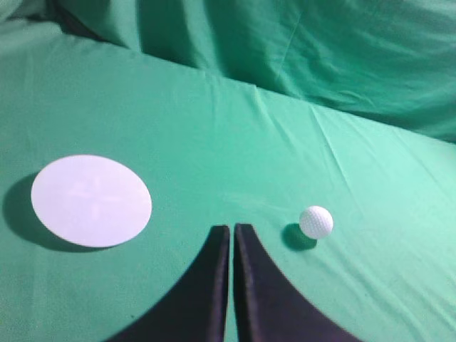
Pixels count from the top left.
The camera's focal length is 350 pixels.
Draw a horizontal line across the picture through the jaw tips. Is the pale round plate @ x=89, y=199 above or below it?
Above.
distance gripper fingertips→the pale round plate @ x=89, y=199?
About 280 mm.
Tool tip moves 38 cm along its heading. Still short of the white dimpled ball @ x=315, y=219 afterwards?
No.
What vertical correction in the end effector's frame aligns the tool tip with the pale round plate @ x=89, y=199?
95 mm down.
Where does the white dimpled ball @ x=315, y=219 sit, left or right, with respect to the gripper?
Right.
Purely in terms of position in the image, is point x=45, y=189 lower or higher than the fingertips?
Higher.
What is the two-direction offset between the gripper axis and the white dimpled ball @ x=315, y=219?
100 mm right, 142 mm down.
